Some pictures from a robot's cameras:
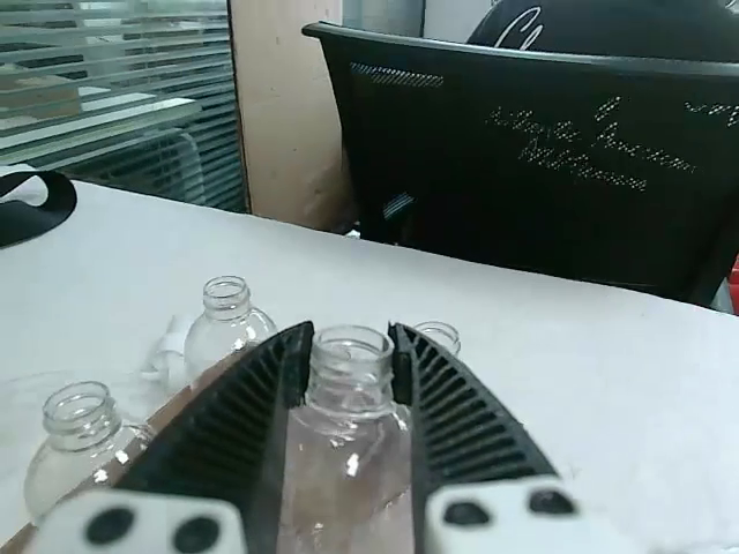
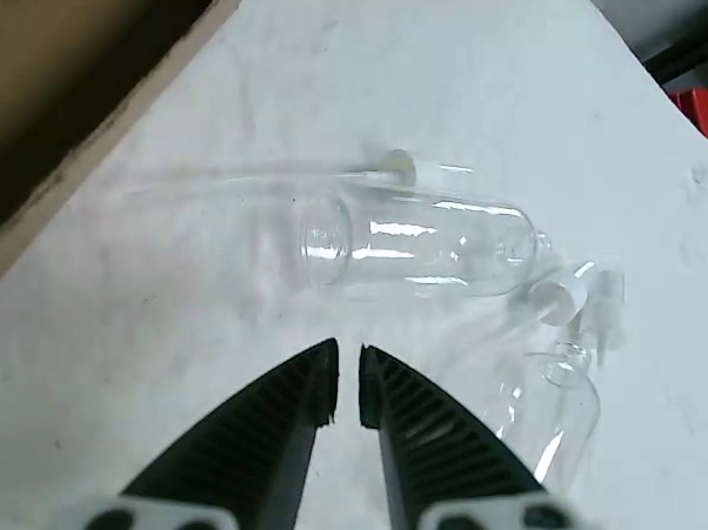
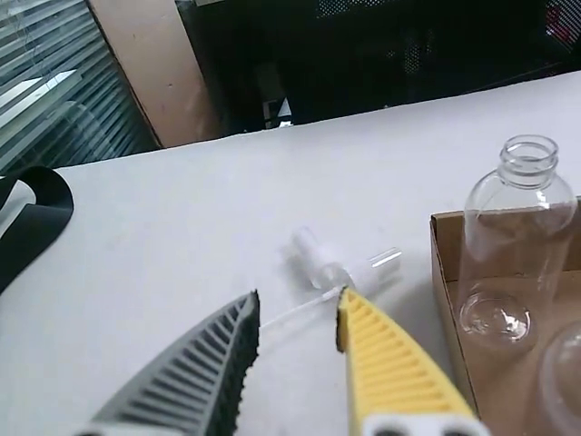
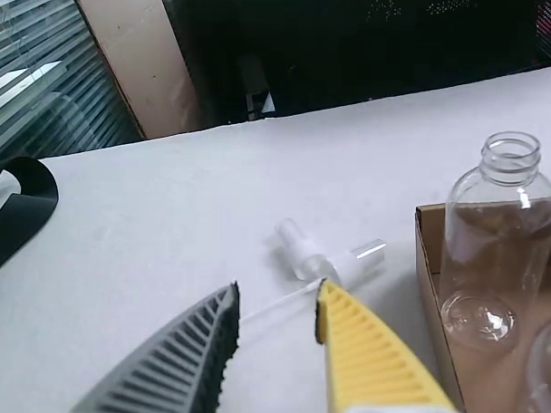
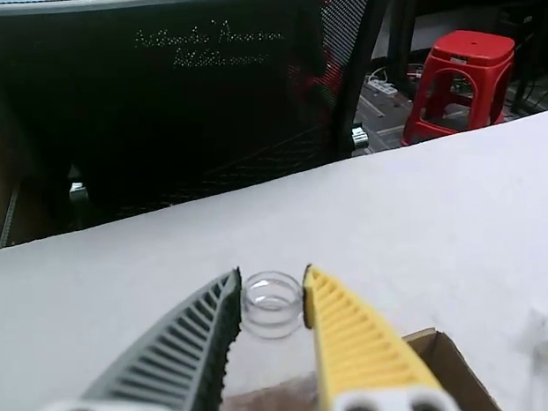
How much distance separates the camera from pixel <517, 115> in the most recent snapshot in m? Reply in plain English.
Relative to the camera, pixel <517, 115> in the most recent snapshot sits at a depth of 1.886 metres.
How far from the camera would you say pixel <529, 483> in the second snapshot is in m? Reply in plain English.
Pixel <529, 483> in the second snapshot has a depth from the camera of 0.085 metres.
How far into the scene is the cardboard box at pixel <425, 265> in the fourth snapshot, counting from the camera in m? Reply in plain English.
Along the camera's viewing axis, the cardboard box at pixel <425, 265> in the fourth snapshot is 0.221 metres out.
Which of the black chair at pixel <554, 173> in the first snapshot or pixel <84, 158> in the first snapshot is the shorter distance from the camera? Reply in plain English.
Between the black chair at pixel <554, 173> in the first snapshot and pixel <84, 158> in the first snapshot, the one that comes first in depth is the black chair at pixel <554, 173> in the first snapshot.
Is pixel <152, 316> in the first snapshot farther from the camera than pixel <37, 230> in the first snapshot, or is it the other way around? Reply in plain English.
In terms of distance to the camera, between pixel <152, 316> in the first snapshot and pixel <37, 230> in the first snapshot the larger belongs to pixel <37, 230> in the first snapshot.
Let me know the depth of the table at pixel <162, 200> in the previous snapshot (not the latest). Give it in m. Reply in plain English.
The image puts the table at pixel <162, 200> in the previous snapshot (not the latest) at a depth of 0.399 metres.
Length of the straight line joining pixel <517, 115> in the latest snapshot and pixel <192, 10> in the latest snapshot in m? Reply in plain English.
The distance of pixel <517, 115> in the latest snapshot from pixel <192, 10> in the latest snapshot is about 1.941 metres.
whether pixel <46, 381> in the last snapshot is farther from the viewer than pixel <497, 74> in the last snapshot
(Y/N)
N
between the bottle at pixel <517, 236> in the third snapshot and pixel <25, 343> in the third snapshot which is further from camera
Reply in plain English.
Between the bottle at pixel <517, 236> in the third snapshot and pixel <25, 343> in the third snapshot, the greater distance from the camera belongs to pixel <25, 343> in the third snapshot.
